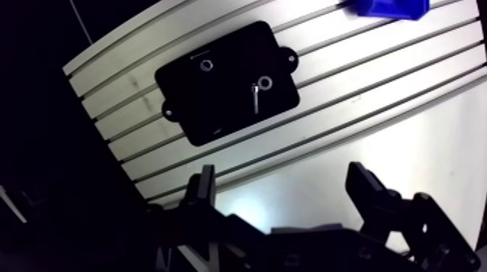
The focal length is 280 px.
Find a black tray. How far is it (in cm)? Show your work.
Location: (210, 108)
Endpoints: (162, 110), (297, 55)
Span in pixels = √((297 - 162)² + (110 - 55)²) = 146 px
Real span ≈ 23.9 cm
Depth = focal length × real span / span in pixels = 280 × 23.9 / 146 = 45.8 cm
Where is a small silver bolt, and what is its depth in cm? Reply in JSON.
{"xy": [256, 99], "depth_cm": 44.4}
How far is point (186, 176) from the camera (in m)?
0.53
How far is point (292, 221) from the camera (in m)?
0.55
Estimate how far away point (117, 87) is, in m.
0.46
